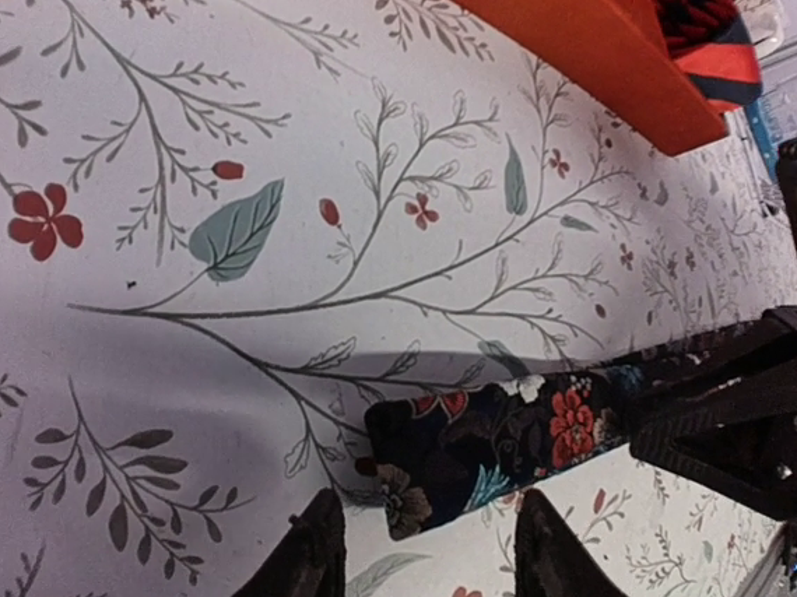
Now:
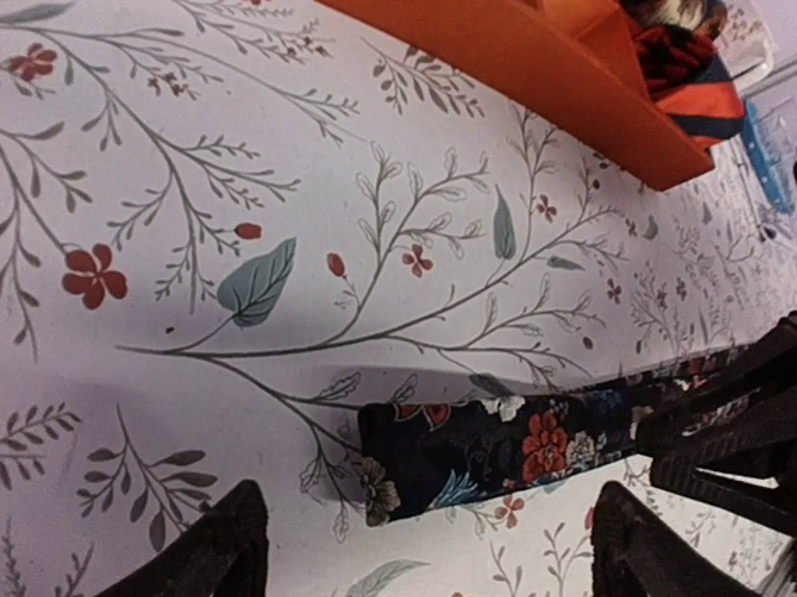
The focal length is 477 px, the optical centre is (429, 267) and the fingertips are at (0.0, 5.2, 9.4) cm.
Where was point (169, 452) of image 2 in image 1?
[131, 432]
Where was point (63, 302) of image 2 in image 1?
[8, 252]
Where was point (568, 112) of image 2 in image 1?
[582, 65]
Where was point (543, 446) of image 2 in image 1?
[569, 427]
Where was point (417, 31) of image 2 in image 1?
out of view
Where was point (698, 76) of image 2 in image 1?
[719, 36]
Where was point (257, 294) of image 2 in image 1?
[237, 244]
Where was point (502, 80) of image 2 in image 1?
[514, 25]
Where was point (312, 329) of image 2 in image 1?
[300, 286]
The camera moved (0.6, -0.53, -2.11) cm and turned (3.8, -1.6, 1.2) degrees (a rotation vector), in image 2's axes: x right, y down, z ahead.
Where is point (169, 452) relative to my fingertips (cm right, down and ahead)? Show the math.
Same point in image 1: (131, 432)
Lens distortion: too large to triangulate
Depth ≈ 10.8 cm
Right of the camera ≈ -6.9 cm
Down from the camera ≈ 4.9 cm
Offset = (right, down, depth) − fingertips = (-6.9, 4.9, 10.8) − (0.0, 5.2, 9.4) = (-6.9, -0.3, 1.4) cm
Would closing now pinch that exact spot? no
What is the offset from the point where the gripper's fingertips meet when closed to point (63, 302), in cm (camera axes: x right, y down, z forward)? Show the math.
Same point in image 1: (8, 252)
Lens distortion: too large to triangulate
Depth ≈ 10.2 cm
Right of the camera ≈ -9.8 cm
Down from the camera ≈ 0.9 cm
Offset = (right, down, depth) − fingertips = (-9.8, 0.9, 10.2) − (0.0, 5.2, 9.4) = (-9.8, -4.3, 0.8) cm
Would closing now pinch that exact spot? no
